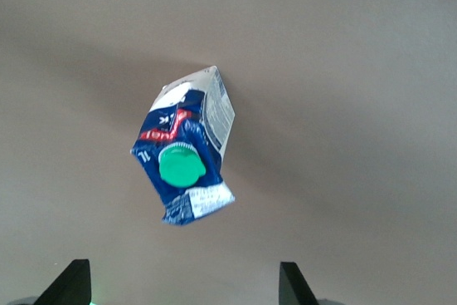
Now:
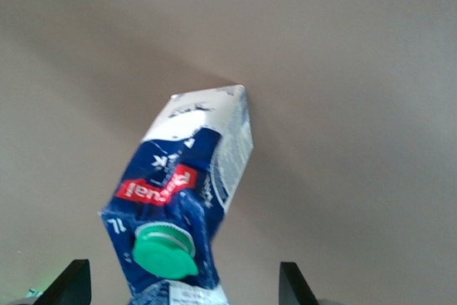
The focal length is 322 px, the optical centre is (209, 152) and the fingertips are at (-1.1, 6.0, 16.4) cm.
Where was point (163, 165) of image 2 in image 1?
[167, 121]
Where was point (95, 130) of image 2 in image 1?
[106, 131]
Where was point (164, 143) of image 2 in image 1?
[164, 109]
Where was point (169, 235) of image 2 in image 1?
[181, 150]
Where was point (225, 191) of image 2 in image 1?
[218, 141]
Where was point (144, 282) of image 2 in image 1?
[171, 194]
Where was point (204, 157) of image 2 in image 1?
[195, 104]
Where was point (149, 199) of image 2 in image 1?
[162, 138]
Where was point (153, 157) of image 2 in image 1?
[159, 118]
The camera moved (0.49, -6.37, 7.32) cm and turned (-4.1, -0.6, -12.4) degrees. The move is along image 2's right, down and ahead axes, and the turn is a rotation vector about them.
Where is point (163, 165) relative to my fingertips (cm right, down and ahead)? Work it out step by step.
Match in image 1: (167, 121)
Lens distortion: small
With the camera's turn undone = (167, 121) rotated by (4.1, 0.6, 12.4) degrees = (180, 90)
Shift in y = 90 - 165 = -75 px
Pixels from centre = 90 - 152 = -62 px
Depth = (focal length * move down - pixels from centre * move ahead) / shift = (322 * (-6.37) - (-62) * 7.32) / (-75) = (-2051.14 - (-453.84)) / (-75) = -1597.3 / (-75) = 21.3 cm
Right of the camera = (x - centre x) * depth / focal length = (163 - 209) * 21.3 / 322 = -3.0 cm
Down from the camera = (y - centre y) * depth / focal length = (165 - 152) * 21.3 / 322 = 0.9 cm
From the fingertips = (right, down, depth) - fingertips = (-3.0, 0.9, 21.3) - (-1.1, 6.0, 16.4) = (-1.9, -5.1, 4.9) cm
Would the fingertips close on that exact spot? no
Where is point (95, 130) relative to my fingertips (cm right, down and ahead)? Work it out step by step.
Match in image 1: (106, 131)
Lens distortion: small
With the camera's turn undone = (106, 131) rotated by (4.1, 0.6, 12.4) degrees = (118, 87)
Shift in y = 87 - 130 = -43 px
Pixels from centre = 87 - 152 = -65 px
Depth = (focal length * move down - pixels from centre * move ahead) / shift = (322 * (-6.37) - (-65) * 7.32) / (-43) = (-2051.14 - (-475.8)) / (-43) = -1575.34 / (-43) = 36.6 cm
Right of the camera = (x - centre x) * depth / focal length = (95 - 209) * 36.6 / 322 = -13.0 cm
Down from the camera = (y - centre y) * depth / focal length = (130 - 152) * 36.6 / 322 = -2.5 cm
From the fingertips = (right, down, depth) - fingertips = (-13.0, -2.5, 36.6) - (-1.1, 6.0, 16.4) = (-11.9, -8.5, 20.2) cm
Would the fingertips close on that exact spot? no
